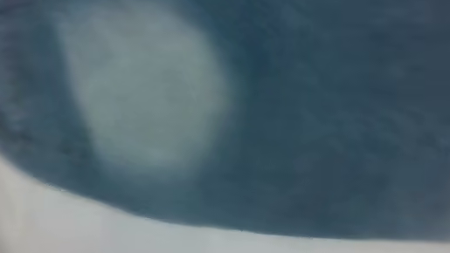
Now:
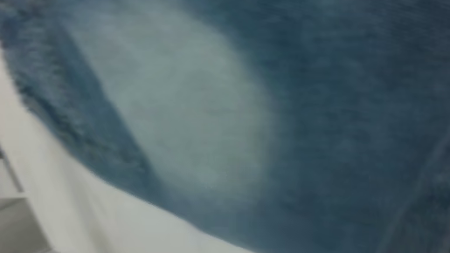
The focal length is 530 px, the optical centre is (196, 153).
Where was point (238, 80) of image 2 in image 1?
[204, 73]
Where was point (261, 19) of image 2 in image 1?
[235, 25]
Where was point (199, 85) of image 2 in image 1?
[168, 76]
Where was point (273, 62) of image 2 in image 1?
[238, 59]
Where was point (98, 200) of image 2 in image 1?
[10, 203]
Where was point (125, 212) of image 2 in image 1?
[41, 213]
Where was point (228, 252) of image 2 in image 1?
[148, 242]
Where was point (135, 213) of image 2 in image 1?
[53, 213]
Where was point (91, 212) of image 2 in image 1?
out of view
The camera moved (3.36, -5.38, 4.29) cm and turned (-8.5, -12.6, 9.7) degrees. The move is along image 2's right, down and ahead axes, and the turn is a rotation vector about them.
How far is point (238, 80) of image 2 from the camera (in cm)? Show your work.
Match in image 1: (204, 73)
Lens distortion: small
Corrected for the turn = (204, 73) rotated by (8.5, 12.6, -9.7) degrees = (303, -23)
Parallax in y = -23 - 80 = -103 px
Pixels from centre = -23 - 153 = -176 px
Depth = (focal length * move down - pixels from centre * move ahead) / parallax = (530 * (-5.38) - (-176) * 4.29) / (-103) = (-2851.4 - (-755.04)) / (-103) = -2096.36 / (-103) = 20.4 cm
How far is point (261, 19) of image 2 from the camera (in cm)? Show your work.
Match in image 1: (235, 25)
Lens distortion: small
Corrected for the turn = (235, 25) rotated by (8.5, 12.6, -9.7) degrees = (329, -84)
Parallax in y = -84 - 19 = -103 px
Pixels from centre = -84 - 153 = -237 px
Depth = (focal length * move down - pixels from centre * move ahead) / parallax = (530 * (-5.38) - (-237) * 4.29) / (-103) = (-2851.4 - (-1016.73)) / (-103) = -1834.67 / (-103) = 17.8 cm
